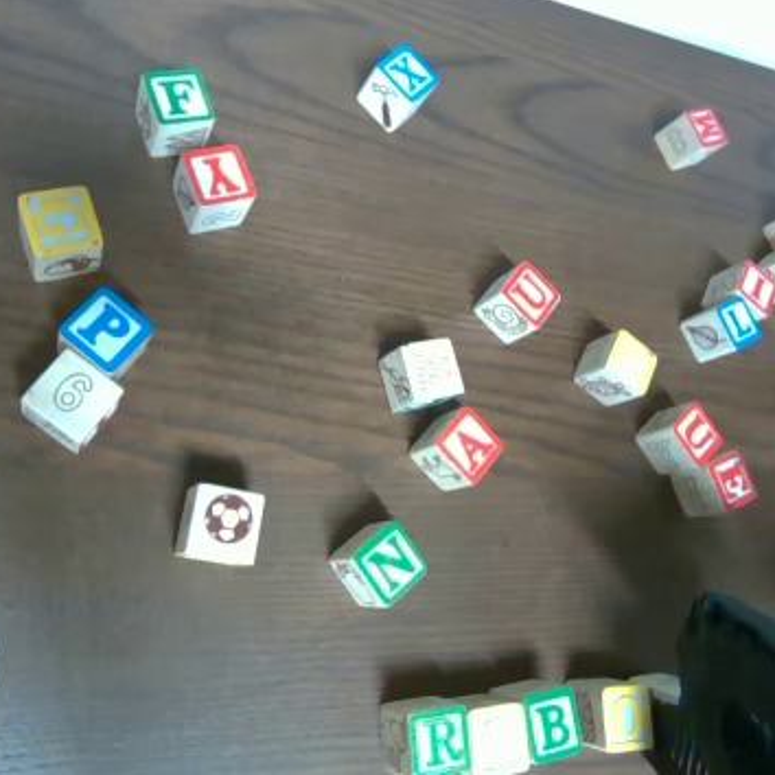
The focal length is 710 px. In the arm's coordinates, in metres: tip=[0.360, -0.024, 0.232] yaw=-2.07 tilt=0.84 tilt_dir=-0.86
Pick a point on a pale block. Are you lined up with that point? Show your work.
Pale block: pixel (224, 511)
Going straight down, the gripper lands at: (120, 618)
Gap right in the picture: about 0.035 m
Gap up in the picture: about 0.044 m
Picture right, in the arm's axes = (cos(yaw), sin(yaw)) = (cos(-2.07), sin(-2.07)) = (-0.479, -0.878)
Picture up, in the arm's axes = (-sin(yaw), cos(yaw)) = (0.878, -0.479)
Move = gap right * picture right + gap up * picture up = 0.035 * (-0.479, -0.878) + 0.044 * (0.878, -0.479) = (0.022, -0.052) m
Target = tip + move = (0.360, -0.024) + (0.022, -0.052) = (0.382, -0.076) m
Length of the move = sqrt(0.022^2 + (-0.052)^2) = 0.056 m
Lined up (within 0.02 m)? 0.056 >= 0.02, so no
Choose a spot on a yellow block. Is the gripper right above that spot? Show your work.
Yellow block: pixel (58, 220)
Going straight down, the gripper lands at: (120, 618)
Gap right in the picture: about -0.047 m
Gap up in the picture: about 0.166 m
Picture right, in the arm's axes = (cos(yaw), sin(yaw)) = (cos(-2.07), sin(-2.07)) = (-0.479, -0.878)
Picture up, in the arm's axes = (-sin(yaw), cos(yaw)) = (0.878, -0.479)
Move = gap right * picture right + gap up * picture up = -0.047 * (-0.479, -0.878) + 0.166 * (0.878, -0.479) = (0.168, -0.038) m
Target = tip + move = (0.360, -0.024) + (0.168, -0.038) = (0.528, -0.062) m
Length of the move = sqrt(0.168^2 + (-0.038)^2) = 0.172 m
Lined up (within 0.02 m)? 0.172 >= 0.02, so no
